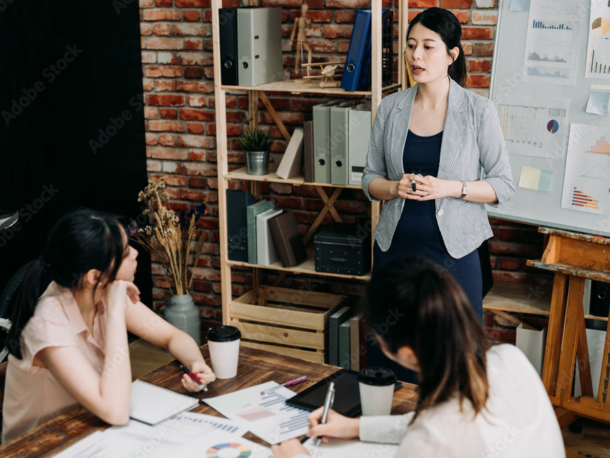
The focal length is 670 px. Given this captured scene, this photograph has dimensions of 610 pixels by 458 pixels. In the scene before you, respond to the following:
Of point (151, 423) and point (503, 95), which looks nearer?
point (151, 423)

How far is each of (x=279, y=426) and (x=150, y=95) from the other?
2.63m

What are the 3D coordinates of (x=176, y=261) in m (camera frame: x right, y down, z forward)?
(-0.67, 0.17, 3.47)

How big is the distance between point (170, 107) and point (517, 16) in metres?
1.87

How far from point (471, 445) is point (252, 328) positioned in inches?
91.7

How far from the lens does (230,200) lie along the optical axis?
128 inches

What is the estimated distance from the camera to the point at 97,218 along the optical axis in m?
1.56

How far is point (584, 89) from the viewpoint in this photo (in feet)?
8.06

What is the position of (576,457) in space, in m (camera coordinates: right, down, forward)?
(1.03, 0.86, 2.53)

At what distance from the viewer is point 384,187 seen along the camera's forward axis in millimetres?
2340

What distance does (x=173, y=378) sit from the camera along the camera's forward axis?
1.64 metres

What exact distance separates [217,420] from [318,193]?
6.94 ft

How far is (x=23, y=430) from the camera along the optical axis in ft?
5.40

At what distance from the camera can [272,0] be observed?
3298 millimetres

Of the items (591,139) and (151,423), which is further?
(591,139)

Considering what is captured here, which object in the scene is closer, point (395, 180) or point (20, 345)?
point (20, 345)

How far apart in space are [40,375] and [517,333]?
6.51 ft

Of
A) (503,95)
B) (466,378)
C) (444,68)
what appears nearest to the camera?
(466,378)

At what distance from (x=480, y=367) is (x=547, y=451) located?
19 centimetres

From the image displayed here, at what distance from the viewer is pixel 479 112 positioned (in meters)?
2.28

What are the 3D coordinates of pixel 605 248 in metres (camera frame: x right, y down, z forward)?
(1.08, 0.07, 2.40)

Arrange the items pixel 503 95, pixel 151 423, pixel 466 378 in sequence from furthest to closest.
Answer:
pixel 503 95
pixel 151 423
pixel 466 378

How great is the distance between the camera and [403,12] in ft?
9.65
